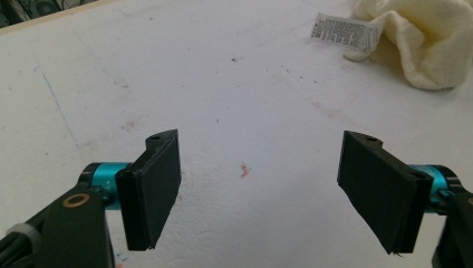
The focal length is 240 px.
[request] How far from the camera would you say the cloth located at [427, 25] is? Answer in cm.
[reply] 22.3cm.
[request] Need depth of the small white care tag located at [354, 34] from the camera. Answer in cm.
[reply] 26.4cm.
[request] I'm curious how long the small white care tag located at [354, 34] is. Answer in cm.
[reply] 7.2cm.
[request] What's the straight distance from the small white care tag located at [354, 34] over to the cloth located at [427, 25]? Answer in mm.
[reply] 64mm.
